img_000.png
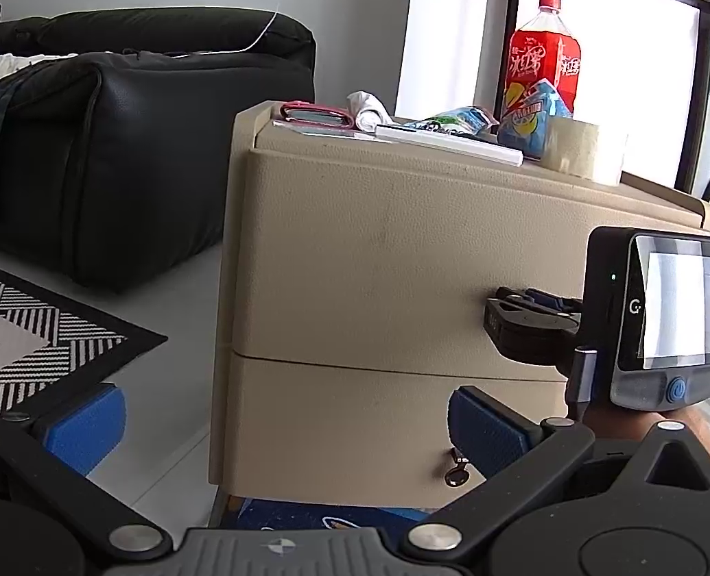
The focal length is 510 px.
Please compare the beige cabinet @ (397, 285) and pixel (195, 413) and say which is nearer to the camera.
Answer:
the beige cabinet @ (397, 285)
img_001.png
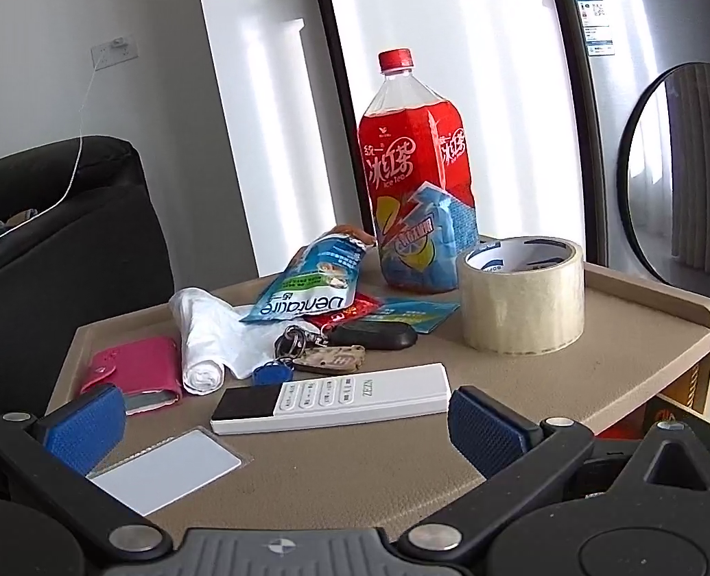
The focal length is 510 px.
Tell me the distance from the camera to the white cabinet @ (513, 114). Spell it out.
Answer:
nine hundred forty-five millimetres
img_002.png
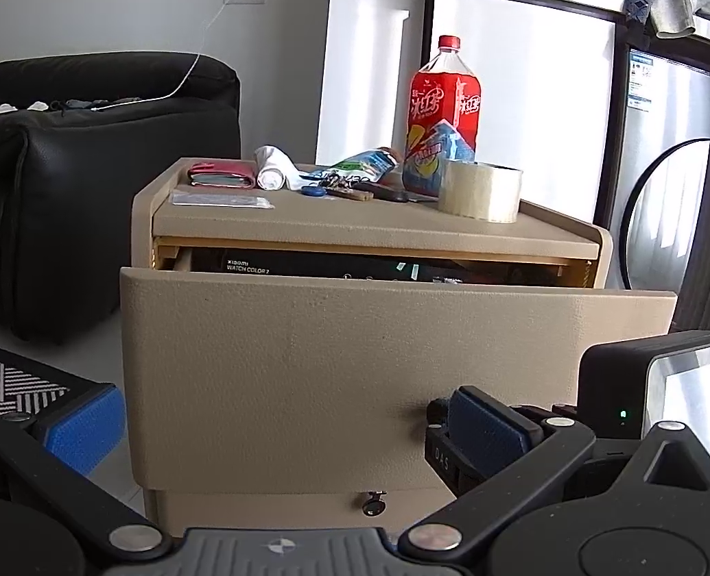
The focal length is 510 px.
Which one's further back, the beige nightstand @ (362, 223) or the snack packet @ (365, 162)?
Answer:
the snack packet
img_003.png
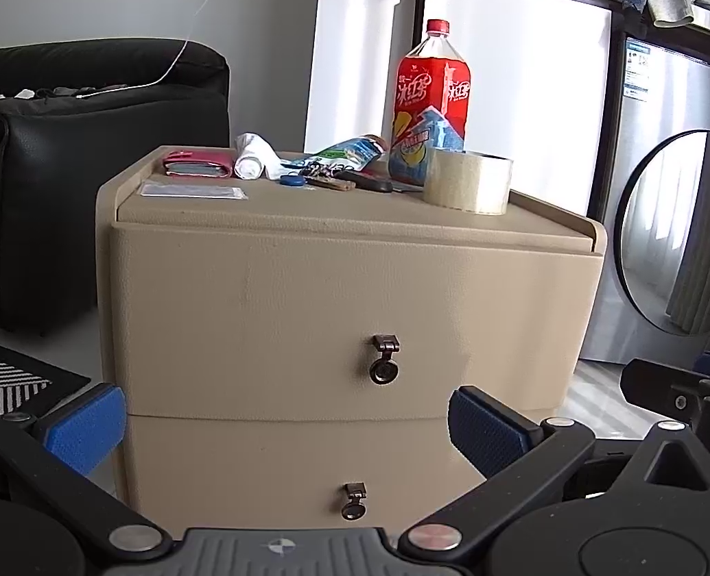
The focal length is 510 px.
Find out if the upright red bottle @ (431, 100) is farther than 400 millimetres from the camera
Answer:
yes
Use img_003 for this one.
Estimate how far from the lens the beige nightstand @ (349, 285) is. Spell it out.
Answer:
three hundred seventy-six millimetres
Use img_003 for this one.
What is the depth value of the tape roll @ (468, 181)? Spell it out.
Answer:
four hundred seventy-six millimetres
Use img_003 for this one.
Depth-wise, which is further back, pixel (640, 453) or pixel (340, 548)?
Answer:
pixel (640, 453)
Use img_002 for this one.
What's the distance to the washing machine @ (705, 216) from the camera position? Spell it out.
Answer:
one thousand sixty-one millimetres
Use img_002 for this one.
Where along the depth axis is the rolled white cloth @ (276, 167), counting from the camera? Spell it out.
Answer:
five hundred forty-seven millimetres
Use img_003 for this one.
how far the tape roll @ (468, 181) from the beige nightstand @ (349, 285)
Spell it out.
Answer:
one hundred eighty-one millimetres
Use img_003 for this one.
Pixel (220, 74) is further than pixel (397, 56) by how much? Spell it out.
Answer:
four hundred twenty-six millimetres
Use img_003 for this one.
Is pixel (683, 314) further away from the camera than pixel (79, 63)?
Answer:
no
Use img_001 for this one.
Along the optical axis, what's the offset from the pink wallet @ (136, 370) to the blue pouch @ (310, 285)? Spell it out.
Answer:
one hundred nineteen millimetres
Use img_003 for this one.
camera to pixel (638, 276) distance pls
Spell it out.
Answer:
one thousand one hundred seventeen millimetres
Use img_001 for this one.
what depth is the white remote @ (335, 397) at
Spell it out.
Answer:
two hundred eighty-seven millimetres
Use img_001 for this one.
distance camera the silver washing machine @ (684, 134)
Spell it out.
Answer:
nine hundred two millimetres
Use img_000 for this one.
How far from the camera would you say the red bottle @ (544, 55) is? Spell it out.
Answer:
five hundred forty-four millimetres
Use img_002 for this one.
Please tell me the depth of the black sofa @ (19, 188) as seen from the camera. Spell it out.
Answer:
seven hundred eighty-eight millimetres
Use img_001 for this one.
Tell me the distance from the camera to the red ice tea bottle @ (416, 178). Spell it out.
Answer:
four hundred fifteen millimetres
